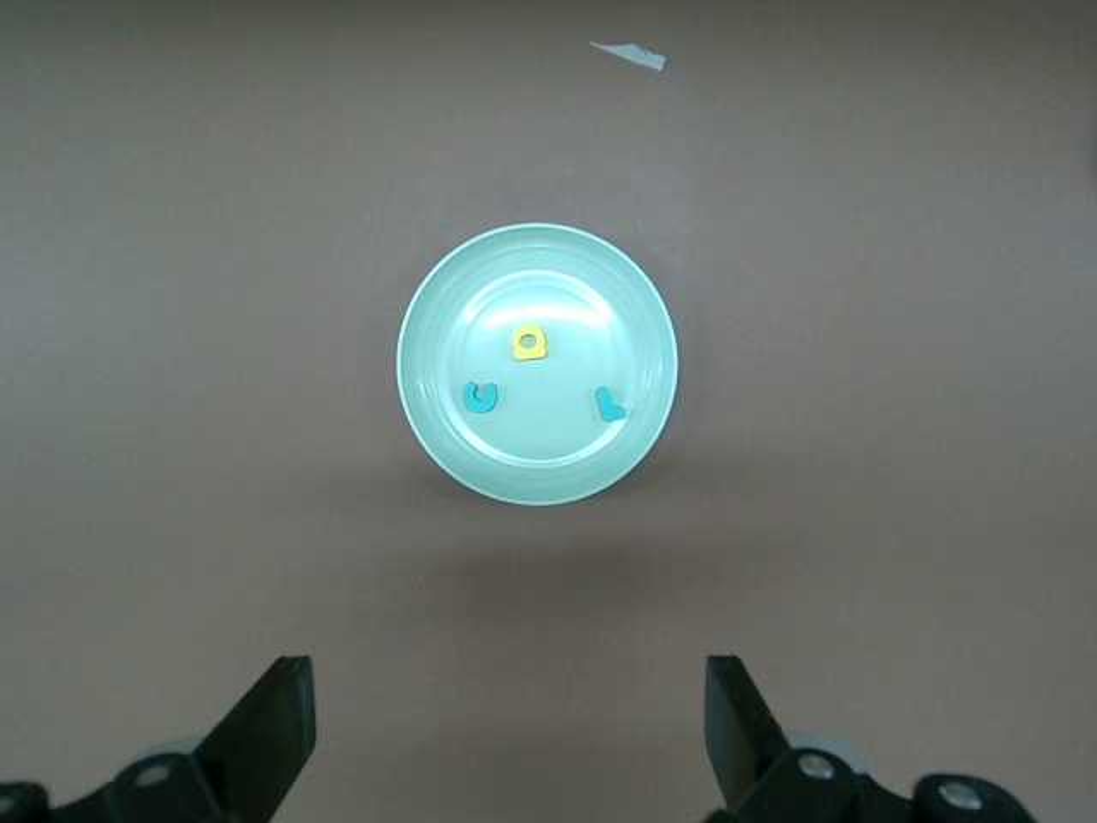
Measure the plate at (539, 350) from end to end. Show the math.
True size ≈ 19.8 cm
Endpoints: (536, 223), (536, 504)
Size in the image = 504 − 223 = 281 px
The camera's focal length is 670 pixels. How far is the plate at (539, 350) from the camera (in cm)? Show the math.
Distance = focal length × true size ÷ size in the image = 670 × 19.8 ÷ 281 = 47.2 cm
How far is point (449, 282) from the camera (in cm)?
47.3
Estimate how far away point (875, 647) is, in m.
0.51
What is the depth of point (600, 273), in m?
0.47
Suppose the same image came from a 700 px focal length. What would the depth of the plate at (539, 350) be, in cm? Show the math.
Distance = focal length × true size ÷ size in the image = 700 × 19.8 ÷ 281 = 49.3 cm
